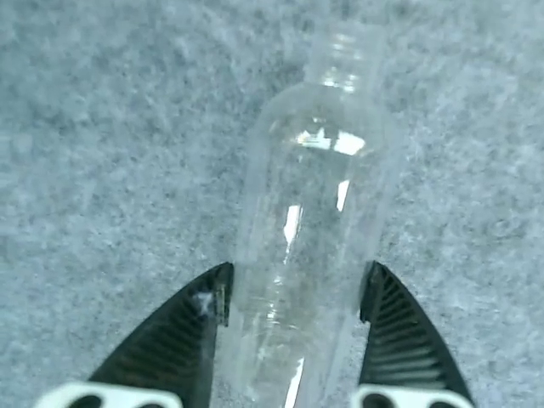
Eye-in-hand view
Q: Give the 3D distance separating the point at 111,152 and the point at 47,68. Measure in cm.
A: approximately 3.0 cm
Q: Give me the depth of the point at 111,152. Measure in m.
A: approximately 0.126 m
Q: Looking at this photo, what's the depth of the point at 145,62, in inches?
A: approximately 4.5 in
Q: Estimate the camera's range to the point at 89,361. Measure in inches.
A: approximately 6.5 in
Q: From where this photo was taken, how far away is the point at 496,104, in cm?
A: approximately 11.4 cm
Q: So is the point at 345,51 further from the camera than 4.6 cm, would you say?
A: yes
